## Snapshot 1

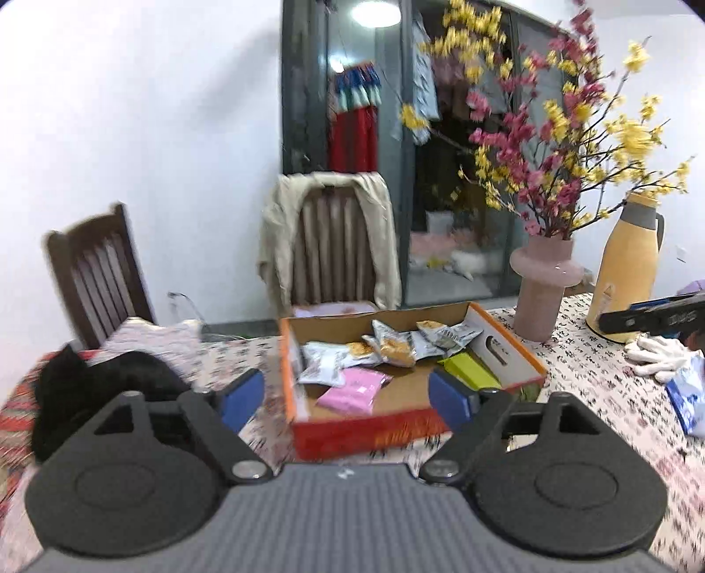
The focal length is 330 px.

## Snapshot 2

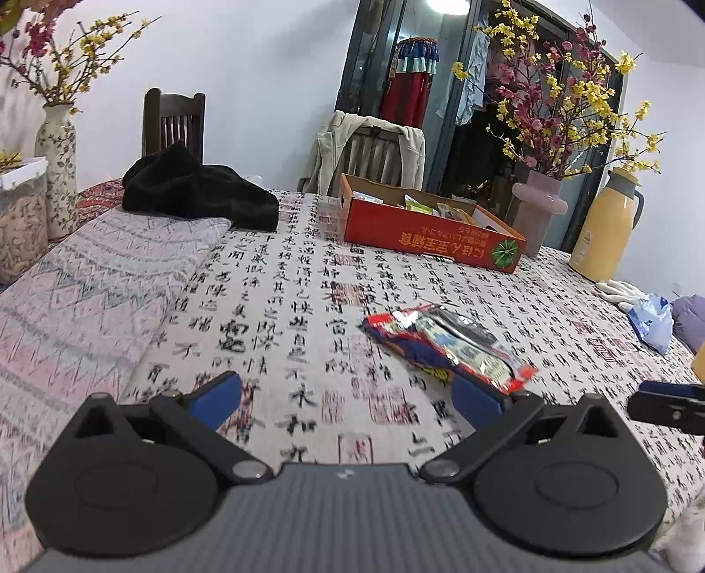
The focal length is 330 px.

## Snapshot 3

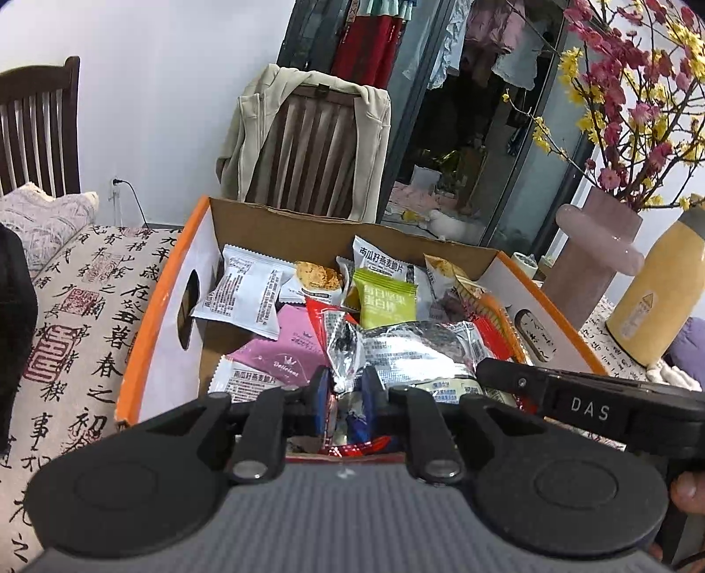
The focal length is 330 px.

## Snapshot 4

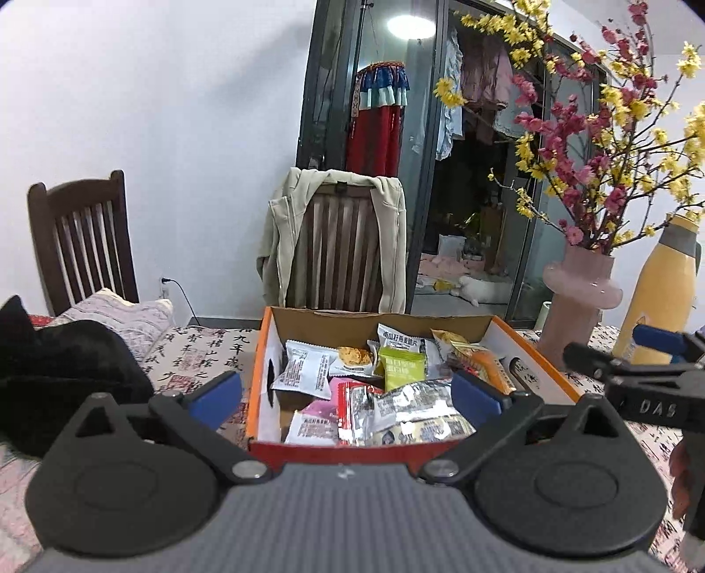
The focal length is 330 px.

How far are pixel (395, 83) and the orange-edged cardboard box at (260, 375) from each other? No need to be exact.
1.2 m.
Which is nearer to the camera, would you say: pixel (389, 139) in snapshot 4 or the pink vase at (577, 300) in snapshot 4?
The pink vase at (577, 300) in snapshot 4.
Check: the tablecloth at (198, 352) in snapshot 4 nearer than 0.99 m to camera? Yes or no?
Yes.
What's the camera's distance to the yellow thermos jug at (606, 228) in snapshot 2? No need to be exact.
0.6 m.
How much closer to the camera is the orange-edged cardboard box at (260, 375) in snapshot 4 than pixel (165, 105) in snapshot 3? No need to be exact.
0.9 m.
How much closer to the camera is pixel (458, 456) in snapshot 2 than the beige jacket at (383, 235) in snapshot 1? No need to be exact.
1.2 m.
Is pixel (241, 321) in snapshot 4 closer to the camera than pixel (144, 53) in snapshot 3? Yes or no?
No.
